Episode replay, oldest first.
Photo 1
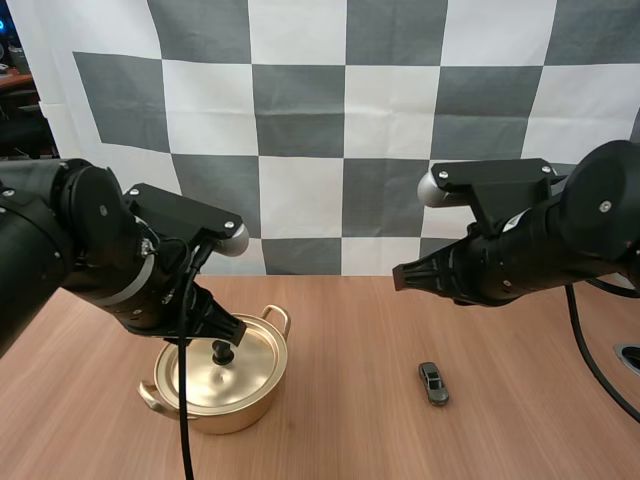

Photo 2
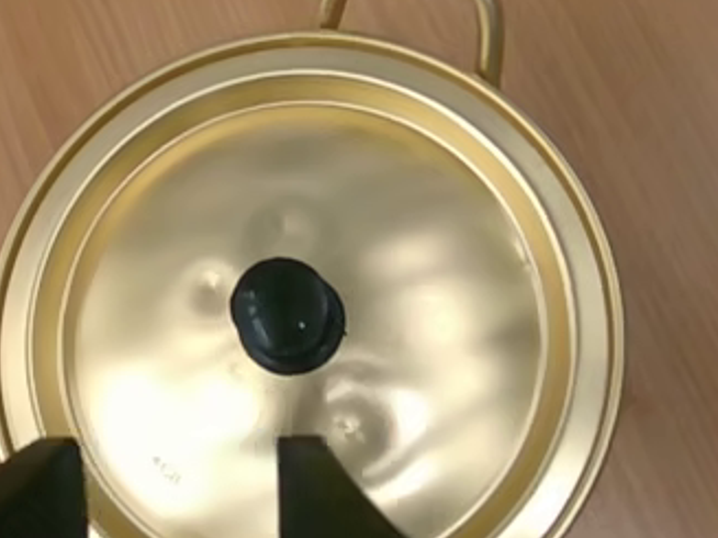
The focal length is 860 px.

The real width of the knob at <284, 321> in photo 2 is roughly 2.9 cm.
